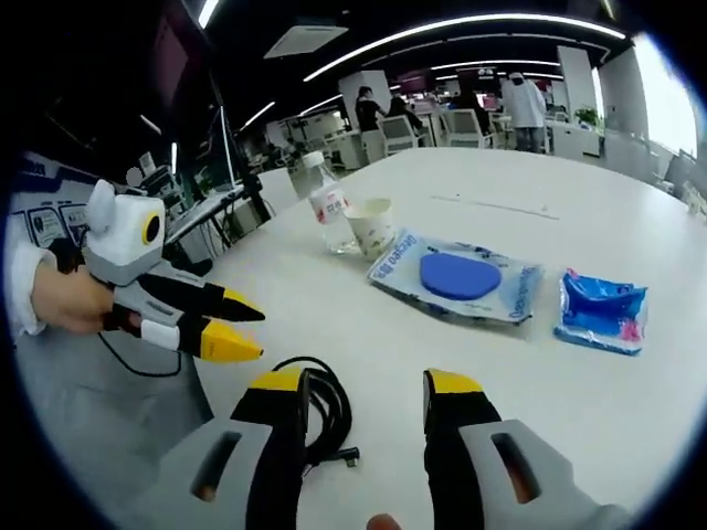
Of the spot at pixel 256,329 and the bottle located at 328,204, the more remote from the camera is the bottle located at 328,204.
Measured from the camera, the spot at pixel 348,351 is 0.24 m away.
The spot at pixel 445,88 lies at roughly 3.32 m from the camera.
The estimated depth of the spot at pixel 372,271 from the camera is 0.32 m.
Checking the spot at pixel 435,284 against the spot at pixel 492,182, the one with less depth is the spot at pixel 435,284.
